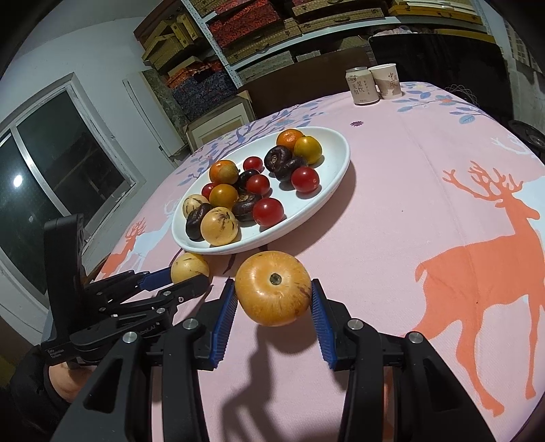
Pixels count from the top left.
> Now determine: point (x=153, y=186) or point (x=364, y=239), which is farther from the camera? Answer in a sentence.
I'd go with point (x=153, y=186).
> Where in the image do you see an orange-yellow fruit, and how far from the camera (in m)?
(x=273, y=287), 0.105 m
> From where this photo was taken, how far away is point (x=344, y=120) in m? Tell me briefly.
0.365 m or so.
